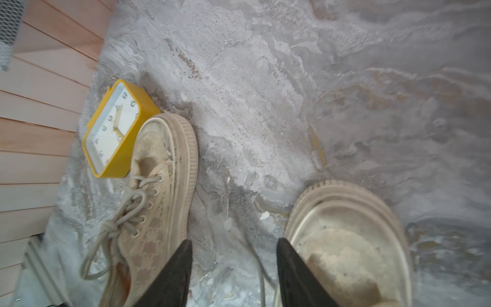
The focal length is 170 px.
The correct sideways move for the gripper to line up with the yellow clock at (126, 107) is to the left.
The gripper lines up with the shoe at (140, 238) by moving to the left.
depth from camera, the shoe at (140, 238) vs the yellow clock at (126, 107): closer
